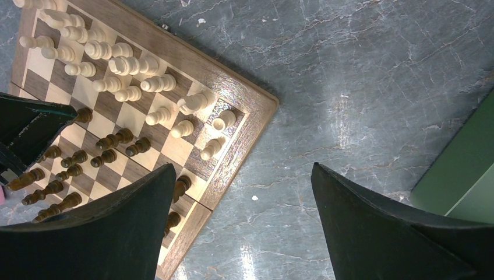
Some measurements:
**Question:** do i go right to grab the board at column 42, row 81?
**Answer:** No

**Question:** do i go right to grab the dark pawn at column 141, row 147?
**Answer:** No

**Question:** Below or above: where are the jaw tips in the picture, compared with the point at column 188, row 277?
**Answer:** Above

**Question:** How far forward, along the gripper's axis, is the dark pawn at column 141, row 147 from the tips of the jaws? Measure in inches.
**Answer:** 3.4

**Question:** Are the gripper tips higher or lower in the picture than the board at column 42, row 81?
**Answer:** Lower

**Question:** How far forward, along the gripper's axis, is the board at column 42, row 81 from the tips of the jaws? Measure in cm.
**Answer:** 15.6

